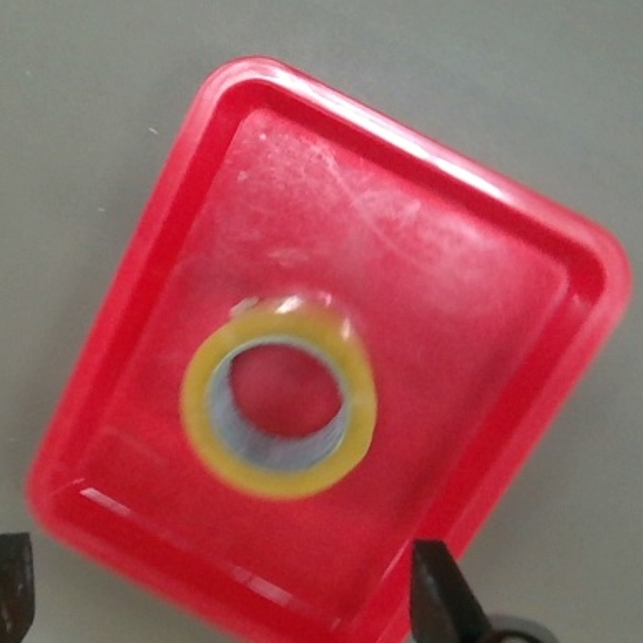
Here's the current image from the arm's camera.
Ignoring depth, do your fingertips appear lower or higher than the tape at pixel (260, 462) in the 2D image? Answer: In the 2D image, the fingertips appear lower than the tape at pixel (260, 462).
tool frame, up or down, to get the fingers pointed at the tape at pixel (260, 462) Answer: Go down.
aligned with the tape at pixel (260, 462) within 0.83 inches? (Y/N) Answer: N
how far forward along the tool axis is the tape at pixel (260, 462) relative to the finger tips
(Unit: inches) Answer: 8.5 inches ahead.
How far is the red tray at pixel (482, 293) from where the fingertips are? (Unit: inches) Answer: 10.7 inches away.
